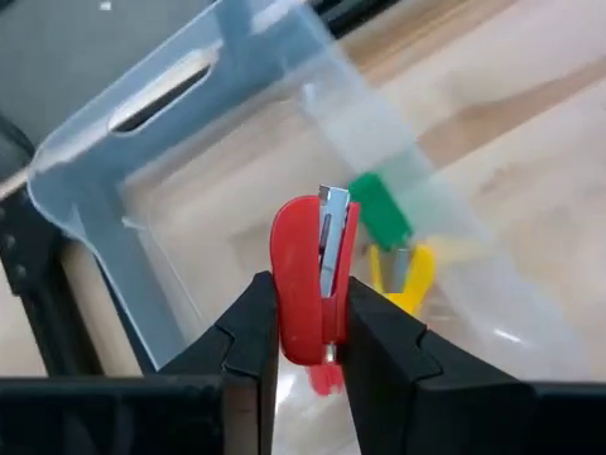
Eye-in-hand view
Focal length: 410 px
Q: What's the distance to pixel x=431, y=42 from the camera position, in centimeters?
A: 23.0 cm.
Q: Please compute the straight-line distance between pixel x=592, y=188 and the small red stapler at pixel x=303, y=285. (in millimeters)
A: 186 mm.
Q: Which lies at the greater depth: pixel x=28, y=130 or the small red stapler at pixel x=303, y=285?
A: Pixel x=28, y=130.
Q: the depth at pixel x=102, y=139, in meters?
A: 0.197 m.
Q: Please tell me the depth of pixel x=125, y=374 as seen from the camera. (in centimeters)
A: 23.0 cm.
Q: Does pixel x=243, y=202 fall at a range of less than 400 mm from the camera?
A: Yep.
